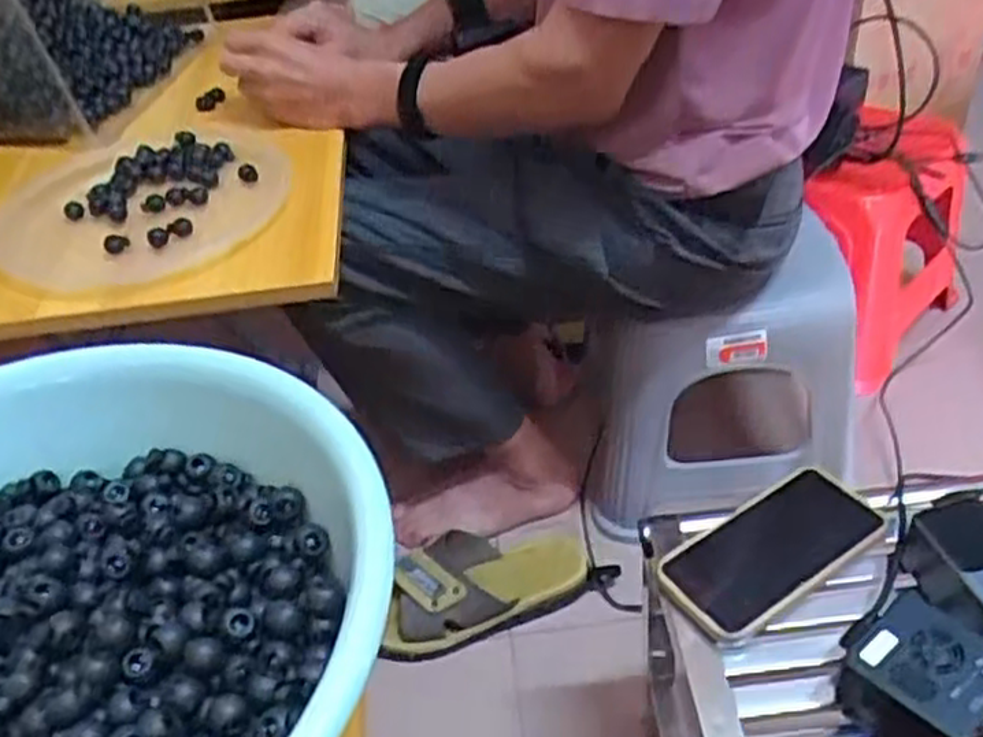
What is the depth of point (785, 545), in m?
0.67
